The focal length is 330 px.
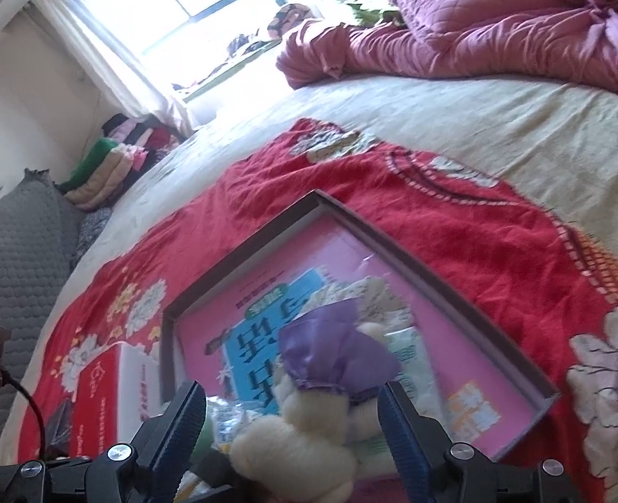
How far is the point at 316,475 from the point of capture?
0.404ft

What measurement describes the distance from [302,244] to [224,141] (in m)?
0.864

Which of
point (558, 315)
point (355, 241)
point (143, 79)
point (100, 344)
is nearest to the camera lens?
point (558, 315)

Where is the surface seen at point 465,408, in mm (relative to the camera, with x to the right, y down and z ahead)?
(89, 83, 152)

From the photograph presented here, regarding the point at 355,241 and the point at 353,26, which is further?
the point at 353,26

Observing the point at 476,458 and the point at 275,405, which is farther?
the point at 275,405

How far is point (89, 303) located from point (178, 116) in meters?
2.162

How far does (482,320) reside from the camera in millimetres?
161

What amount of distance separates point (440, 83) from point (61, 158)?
286.5 centimetres

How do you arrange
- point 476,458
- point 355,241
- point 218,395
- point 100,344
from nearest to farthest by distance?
point 476,458, point 218,395, point 355,241, point 100,344

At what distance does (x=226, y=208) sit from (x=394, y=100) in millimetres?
371

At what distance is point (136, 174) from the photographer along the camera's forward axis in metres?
1.757

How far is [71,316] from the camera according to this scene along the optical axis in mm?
641

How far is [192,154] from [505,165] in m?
1.203

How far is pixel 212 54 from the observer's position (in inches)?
115.06

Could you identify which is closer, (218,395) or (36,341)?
(218,395)

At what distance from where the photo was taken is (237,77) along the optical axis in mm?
2588

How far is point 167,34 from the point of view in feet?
8.754

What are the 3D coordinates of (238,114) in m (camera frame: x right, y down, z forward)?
(-0.301, -0.615, 1.347)

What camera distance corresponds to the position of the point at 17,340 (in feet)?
2.518

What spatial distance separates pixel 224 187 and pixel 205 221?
88 mm

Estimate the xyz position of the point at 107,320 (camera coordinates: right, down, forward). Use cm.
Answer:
(-38.5, 12.0, 53.1)

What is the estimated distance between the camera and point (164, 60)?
275.3cm
